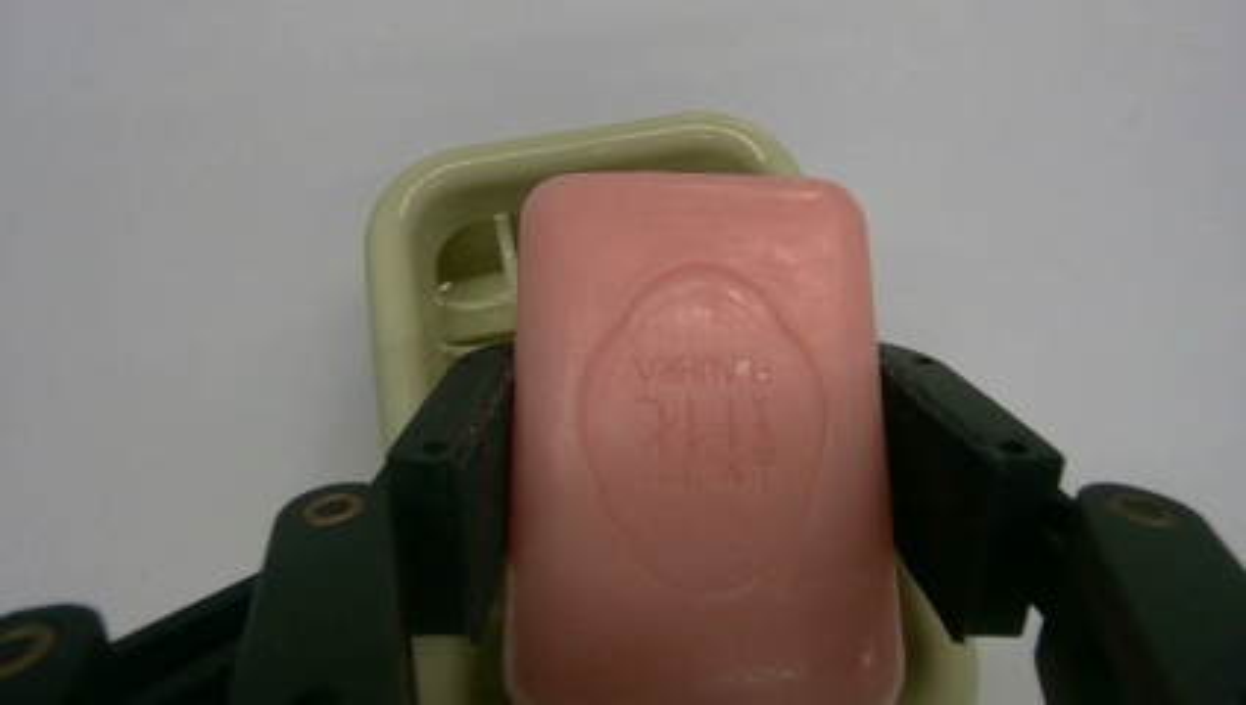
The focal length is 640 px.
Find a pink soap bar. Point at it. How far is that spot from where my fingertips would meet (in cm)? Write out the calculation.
Where the fingertips would meet: at (681, 389), depth ≈ 11.2 cm
Pink soap bar: at (703, 577), depth ≈ 7.7 cm
Ahead = object depth - fingertip depth = 7.7 - 11.2 = -3.5 cm
Right of the fingertips ≈ -0.1 cm
Down from the fingertips ≈ 2.1 cm
Straight-line distance = sqrt(ahead^2 + right^2 + down^2) = sqrt((-3.5)^2 + (-0.1)^2 + 2.1^2) = 4.1 cm
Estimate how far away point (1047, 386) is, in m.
0.145
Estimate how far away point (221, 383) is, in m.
0.135
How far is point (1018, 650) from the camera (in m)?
0.117
